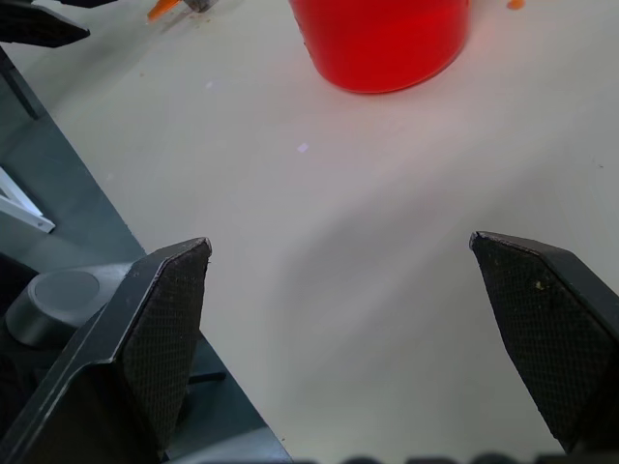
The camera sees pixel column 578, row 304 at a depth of six centimetres.
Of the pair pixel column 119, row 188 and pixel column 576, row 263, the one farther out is pixel column 119, row 188.
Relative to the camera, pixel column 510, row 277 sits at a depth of eight centimetres.
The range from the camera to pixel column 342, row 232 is sixteen centimetres.
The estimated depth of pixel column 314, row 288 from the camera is fifteen centimetres.
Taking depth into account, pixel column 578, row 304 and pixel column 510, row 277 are two centimetres apart.
